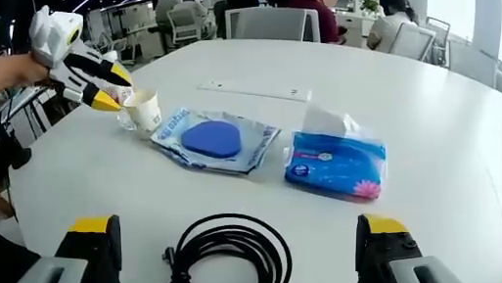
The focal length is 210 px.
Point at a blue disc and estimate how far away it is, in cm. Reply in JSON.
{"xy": [214, 139], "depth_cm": 34.8}
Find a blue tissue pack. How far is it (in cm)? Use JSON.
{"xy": [345, 165], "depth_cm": 24.1}
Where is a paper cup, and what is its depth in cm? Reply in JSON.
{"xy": [141, 105], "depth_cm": 34.6}
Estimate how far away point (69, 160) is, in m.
0.37
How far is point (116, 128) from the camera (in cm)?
45.0
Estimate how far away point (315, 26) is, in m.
1.08
